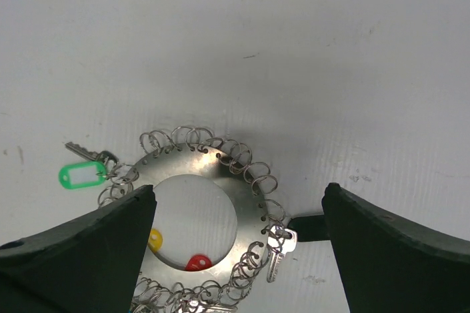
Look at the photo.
Suppose I rotate this shot 90° counterclockwise to make it portrait. Will the red key at (200, 262) sit lower or higher in the frame than the green-tagged key at (81, 174)?

higher

If the two objects switched spots, which would shift right in the camera's view, the green-tagged key at (81, 174) or the red key at (200, 262)?

the green-tagged key

